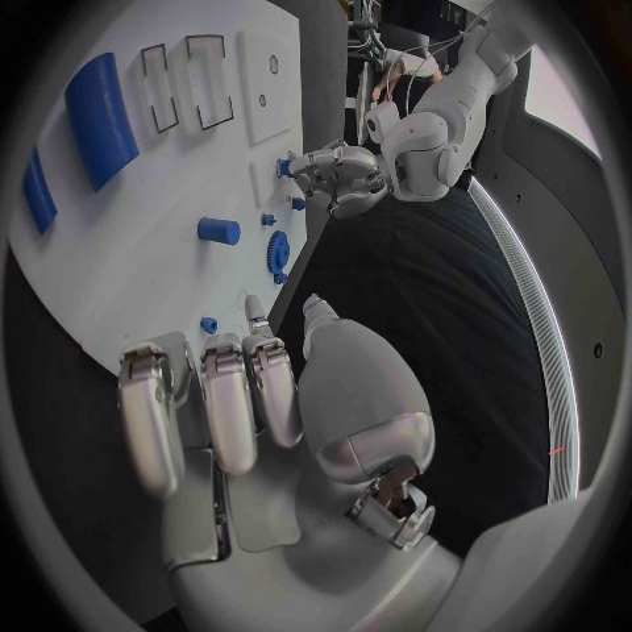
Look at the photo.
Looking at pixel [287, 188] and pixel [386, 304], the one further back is pixel [386, 304].
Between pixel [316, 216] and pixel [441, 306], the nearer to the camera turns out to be pixel [316, 216].
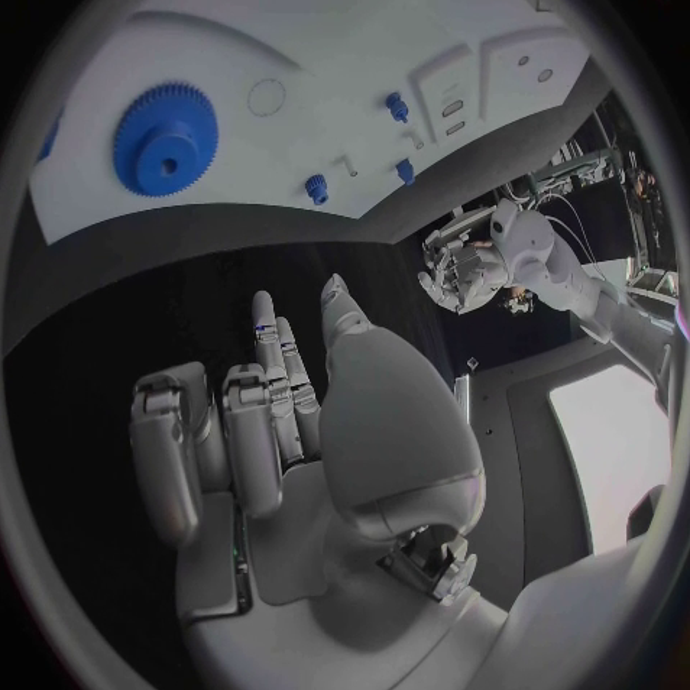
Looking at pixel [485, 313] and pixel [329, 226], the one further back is pixel [485, 313].
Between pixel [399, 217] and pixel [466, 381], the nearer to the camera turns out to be pixel [399, 217].
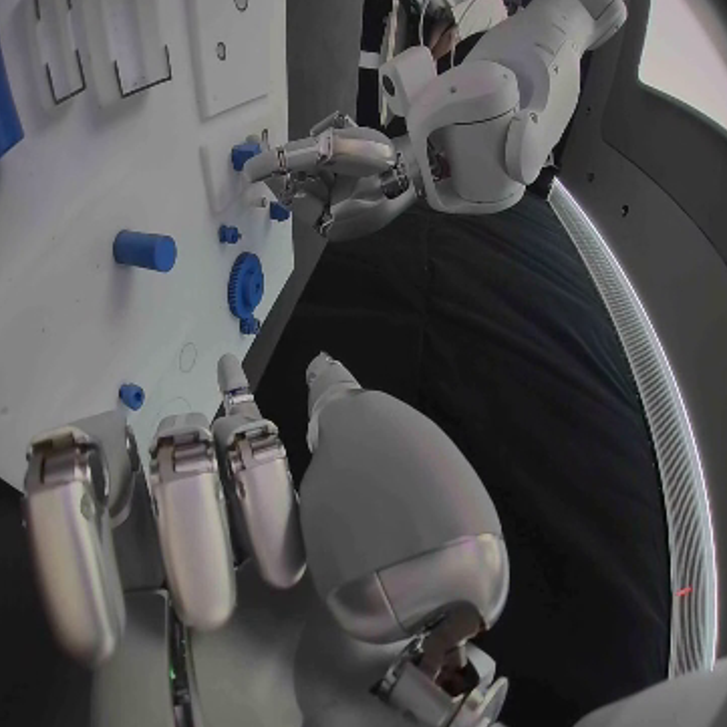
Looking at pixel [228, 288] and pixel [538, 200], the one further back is pixel [538, 200].
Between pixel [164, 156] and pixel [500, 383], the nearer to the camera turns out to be pixel [164, 156].
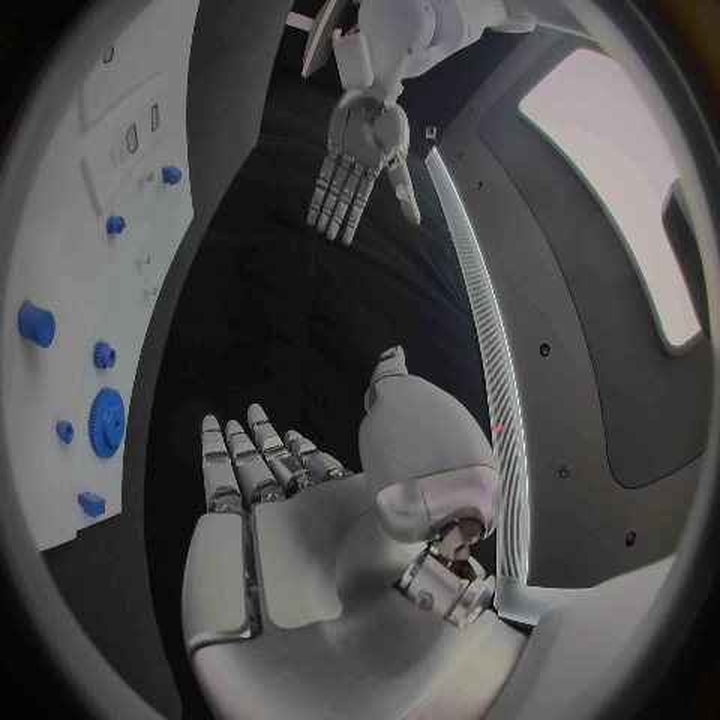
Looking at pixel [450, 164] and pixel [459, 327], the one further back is pixel [450, 164].
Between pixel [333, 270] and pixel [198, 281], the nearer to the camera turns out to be pixel [198, 281].
